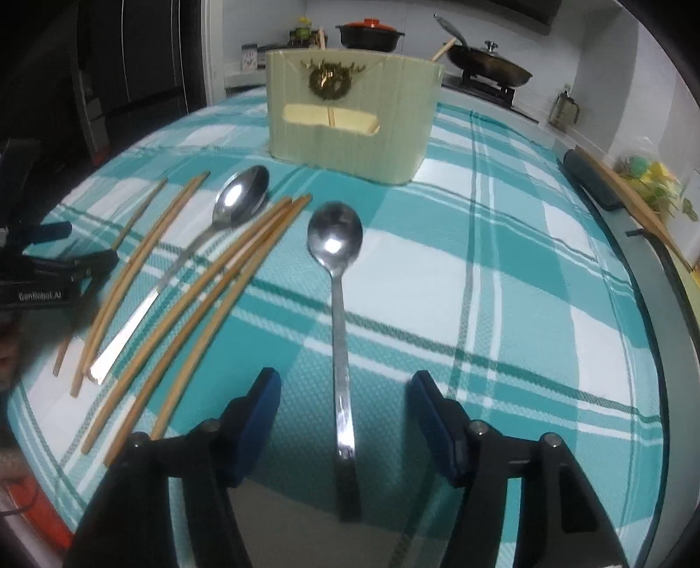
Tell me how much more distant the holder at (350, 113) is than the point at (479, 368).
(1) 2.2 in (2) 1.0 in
1
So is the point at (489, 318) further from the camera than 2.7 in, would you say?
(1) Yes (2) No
1
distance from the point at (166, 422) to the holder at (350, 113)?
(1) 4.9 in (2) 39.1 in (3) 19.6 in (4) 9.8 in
4
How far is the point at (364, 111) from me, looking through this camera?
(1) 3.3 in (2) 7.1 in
2
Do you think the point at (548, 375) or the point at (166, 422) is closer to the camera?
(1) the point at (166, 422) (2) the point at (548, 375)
1
